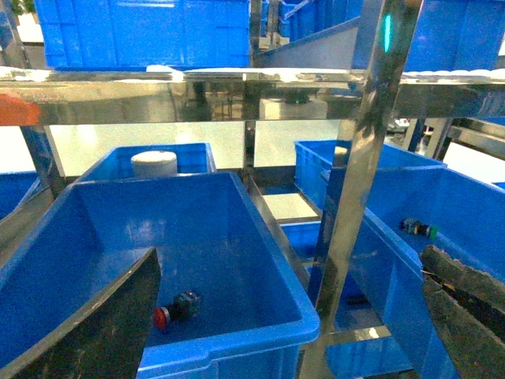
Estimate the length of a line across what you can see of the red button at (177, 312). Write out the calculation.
Actual size ≈ 3.5 cm
Endpoints: (172, 303), (182, 321)
Size in the image = sqrt((182 - 172)^2 + (321 - 303)^2) = 21 px
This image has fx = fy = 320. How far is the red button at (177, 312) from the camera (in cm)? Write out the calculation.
Distance from the camera = focal length * actual size / size in the image = 320 * 3.5 / 21 = 53.3 cm
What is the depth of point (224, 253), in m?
0.72
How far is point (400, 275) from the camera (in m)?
0.47
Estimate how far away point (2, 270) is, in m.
0.39
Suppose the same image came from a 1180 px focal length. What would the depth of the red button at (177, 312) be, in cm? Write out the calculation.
Distance from the camera = focal length * actual size / size in the image = 1180 * 3.5 / 21 = 196.7 cm
